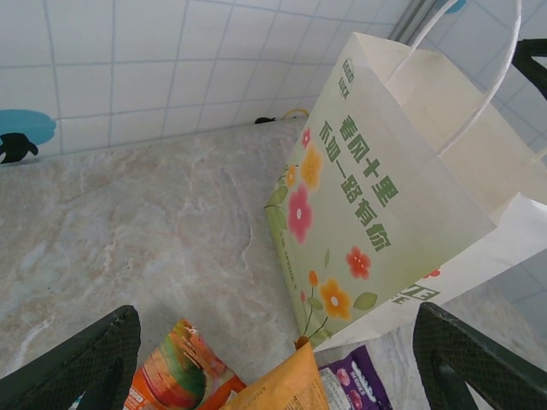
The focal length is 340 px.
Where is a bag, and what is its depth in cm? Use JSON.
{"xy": [403, 175], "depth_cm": 23.6}
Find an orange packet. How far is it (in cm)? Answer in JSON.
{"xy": [293, 386], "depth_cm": 24.0}
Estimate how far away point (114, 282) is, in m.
0.353
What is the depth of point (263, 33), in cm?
47.5
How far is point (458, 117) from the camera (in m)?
0.310
